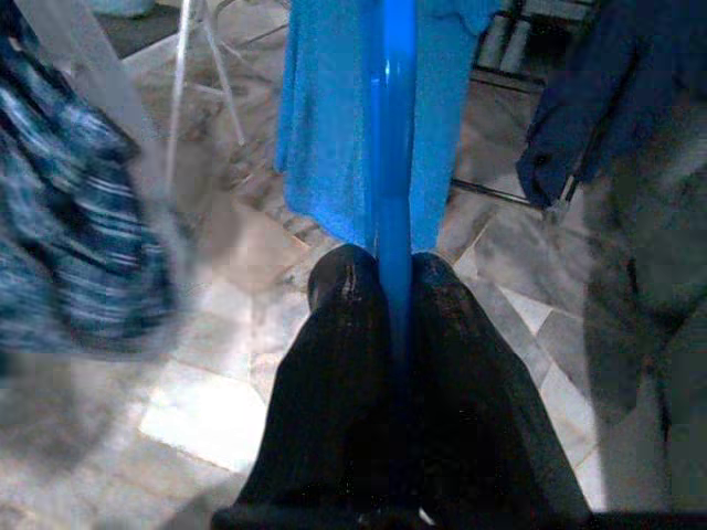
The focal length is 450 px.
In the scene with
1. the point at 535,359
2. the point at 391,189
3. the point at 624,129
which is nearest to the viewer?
the point at 391,189

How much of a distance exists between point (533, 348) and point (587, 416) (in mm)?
162

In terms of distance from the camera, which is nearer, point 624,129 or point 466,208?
point 624,129

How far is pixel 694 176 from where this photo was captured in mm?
867

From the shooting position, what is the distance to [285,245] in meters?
1.09

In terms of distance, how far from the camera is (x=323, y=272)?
0.09 m

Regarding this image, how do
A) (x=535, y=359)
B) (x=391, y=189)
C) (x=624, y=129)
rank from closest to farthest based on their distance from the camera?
1. (x=391, y=189)
2. (x=624, y=129)
3. (x=535, y=359)

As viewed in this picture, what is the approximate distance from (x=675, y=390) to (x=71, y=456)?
42.49 inches

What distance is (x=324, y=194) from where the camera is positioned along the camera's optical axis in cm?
83.6

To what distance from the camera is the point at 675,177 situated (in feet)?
2.95

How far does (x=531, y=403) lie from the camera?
0.06 meters

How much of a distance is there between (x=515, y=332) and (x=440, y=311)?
3.196 feet

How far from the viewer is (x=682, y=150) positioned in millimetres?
882

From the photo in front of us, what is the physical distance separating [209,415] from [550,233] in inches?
37.05

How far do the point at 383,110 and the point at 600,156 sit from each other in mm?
735

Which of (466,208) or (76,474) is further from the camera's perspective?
(466,208)

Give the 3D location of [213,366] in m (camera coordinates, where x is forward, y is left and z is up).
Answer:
(0.877, 0.273, -0.212)

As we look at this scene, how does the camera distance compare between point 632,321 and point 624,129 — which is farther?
point 632,321

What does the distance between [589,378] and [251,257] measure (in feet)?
2.56

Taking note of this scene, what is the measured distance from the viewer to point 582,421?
855 millimetres

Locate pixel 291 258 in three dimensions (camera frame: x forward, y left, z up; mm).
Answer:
(1063, 146, -2)

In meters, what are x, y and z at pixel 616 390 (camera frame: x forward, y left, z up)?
(0.900, -0.534, -0.268)

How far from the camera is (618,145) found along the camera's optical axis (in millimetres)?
683
